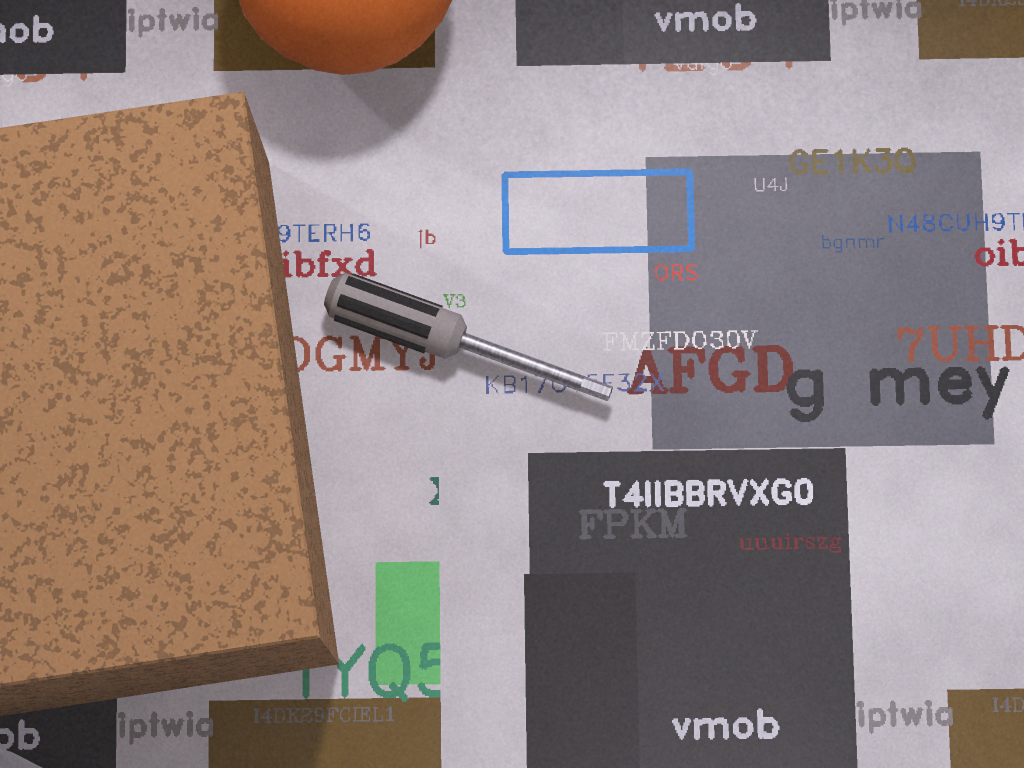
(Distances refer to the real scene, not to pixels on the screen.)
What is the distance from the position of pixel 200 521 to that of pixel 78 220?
101 millimetres

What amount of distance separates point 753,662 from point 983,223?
0.17 metres

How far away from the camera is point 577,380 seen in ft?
2.99

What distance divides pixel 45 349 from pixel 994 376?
31.0cm

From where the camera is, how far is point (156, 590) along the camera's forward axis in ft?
2.72

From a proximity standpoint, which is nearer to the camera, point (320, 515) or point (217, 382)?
point (217, 382)

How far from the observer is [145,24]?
0.95 metres

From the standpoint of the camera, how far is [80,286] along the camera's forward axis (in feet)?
2.78

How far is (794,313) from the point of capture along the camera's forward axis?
92.7cm

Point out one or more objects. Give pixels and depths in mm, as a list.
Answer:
- screwdriver [432,329]: 911 mm

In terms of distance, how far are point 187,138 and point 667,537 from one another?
20.4cm

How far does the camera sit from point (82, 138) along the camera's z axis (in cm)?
85.7

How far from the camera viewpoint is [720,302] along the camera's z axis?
92.8 cm

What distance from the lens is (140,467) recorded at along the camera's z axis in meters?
0.84

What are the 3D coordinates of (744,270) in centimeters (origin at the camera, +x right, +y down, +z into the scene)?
(7.7, -3.8, 93.0)

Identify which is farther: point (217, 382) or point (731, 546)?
point (731, 546)

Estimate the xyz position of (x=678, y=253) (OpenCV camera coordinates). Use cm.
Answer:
(5.6, -4.3, 93.2)
